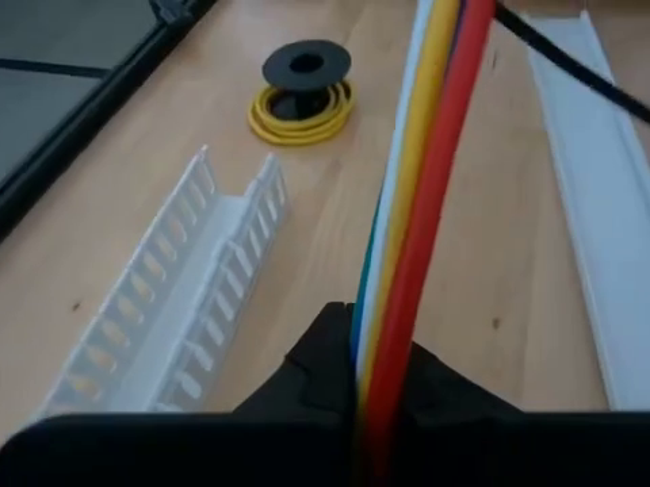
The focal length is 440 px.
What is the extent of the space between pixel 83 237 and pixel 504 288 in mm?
248

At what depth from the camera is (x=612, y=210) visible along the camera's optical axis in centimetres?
24.2

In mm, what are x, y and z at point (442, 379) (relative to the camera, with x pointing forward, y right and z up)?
(68, 18, -21)

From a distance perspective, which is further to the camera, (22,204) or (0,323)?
(22,204)

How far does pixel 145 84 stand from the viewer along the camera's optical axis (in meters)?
0.351

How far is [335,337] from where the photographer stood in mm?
84

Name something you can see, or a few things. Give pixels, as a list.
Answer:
- wire spool (308, 92)

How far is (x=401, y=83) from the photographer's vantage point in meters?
0.318

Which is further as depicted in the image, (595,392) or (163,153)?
(163,153)

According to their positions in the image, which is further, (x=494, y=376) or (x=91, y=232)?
(x=91, y=232)

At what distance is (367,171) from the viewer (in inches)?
10.84

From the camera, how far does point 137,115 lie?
329mm

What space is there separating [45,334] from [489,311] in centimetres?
23.6

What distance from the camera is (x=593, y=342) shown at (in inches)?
8.06

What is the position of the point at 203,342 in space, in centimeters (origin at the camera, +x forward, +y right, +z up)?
(20.2, -5.7, -4.6)

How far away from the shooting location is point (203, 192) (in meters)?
0.260

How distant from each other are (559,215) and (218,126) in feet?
0.745

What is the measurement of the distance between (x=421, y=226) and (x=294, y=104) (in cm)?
26.7
